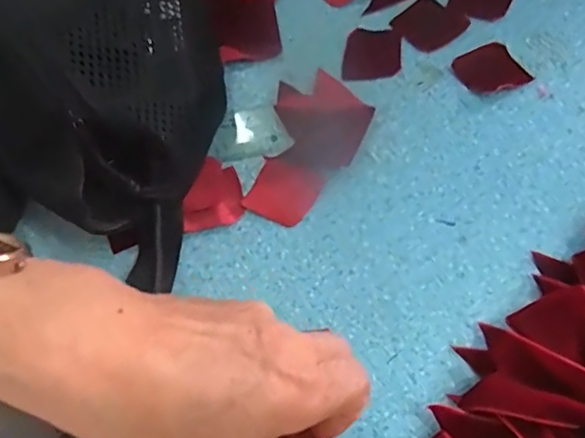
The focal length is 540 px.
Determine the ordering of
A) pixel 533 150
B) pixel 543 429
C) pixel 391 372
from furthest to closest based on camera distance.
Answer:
pixel 533 150 > pixel 391 372 > pixel 543 429

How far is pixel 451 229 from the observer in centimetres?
28.5

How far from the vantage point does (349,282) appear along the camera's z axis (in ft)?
0.913

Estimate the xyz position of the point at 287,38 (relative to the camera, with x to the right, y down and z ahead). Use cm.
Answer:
(-0.3, -11.0, 32.9)

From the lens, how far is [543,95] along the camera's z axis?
1.010 feet

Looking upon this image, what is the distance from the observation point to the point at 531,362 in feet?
0.801

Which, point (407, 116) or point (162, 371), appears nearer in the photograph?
point (162, 371)

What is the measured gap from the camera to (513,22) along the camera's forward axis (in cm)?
32.5

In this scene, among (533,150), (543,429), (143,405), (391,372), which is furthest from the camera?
(533,150)

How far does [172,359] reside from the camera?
18.0 cm

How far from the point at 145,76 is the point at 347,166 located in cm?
11.5

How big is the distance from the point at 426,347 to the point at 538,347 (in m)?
0.051

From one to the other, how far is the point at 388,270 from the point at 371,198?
40 millimetres

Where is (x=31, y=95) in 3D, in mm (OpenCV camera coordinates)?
(-121, -57, 248)

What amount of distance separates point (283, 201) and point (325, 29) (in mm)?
115

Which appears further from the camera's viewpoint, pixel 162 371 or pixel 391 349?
pixel 391 349

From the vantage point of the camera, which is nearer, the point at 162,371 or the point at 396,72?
the point at 162,371

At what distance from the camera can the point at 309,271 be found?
28.1 centimetres

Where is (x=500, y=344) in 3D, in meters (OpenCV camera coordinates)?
(0.098, 0.059, 0.252)

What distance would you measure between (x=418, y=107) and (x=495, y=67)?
51mm

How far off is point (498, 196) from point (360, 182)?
74mm

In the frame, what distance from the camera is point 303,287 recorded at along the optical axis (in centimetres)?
27.8

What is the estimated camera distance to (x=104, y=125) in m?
0.253
